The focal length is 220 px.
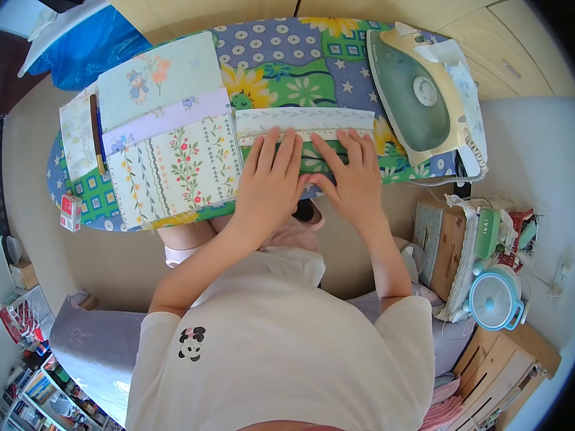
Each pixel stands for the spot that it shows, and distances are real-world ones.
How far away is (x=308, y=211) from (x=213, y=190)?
44.5cm

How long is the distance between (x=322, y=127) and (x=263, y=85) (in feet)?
0.338

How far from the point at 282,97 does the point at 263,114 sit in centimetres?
3.8

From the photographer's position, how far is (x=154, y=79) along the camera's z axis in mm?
237

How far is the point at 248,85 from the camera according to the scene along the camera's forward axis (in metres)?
0.268

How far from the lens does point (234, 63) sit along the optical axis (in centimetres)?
25.5

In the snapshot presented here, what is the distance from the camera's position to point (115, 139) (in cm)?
24.3

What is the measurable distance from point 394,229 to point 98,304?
1.653 meters

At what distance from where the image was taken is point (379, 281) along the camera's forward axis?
0.368m

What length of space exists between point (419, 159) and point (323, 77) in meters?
0.186

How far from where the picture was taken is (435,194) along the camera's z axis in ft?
2.423

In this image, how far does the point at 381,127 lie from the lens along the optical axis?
310 millimetres

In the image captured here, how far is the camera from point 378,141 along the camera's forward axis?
12.33 inches

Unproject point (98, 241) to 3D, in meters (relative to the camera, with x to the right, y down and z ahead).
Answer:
(-0.831, 0.111, 0.710)

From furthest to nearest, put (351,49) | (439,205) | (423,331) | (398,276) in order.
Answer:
(439,205)
(398,276)
(351,49)
(423,331)

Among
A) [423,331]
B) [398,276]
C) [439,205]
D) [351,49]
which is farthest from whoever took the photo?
[439,205]

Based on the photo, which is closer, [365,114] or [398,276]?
[365,114]

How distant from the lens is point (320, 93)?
0.285m

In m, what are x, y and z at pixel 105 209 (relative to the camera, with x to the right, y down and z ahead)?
(-0.289, -0.011, 0.265)

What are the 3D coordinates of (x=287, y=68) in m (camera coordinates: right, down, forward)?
(0.006, -0.213, 0.269)

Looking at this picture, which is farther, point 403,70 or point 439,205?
point 439,205

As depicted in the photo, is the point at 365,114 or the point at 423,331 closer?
the point at 423,331

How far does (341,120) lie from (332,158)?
0.065m
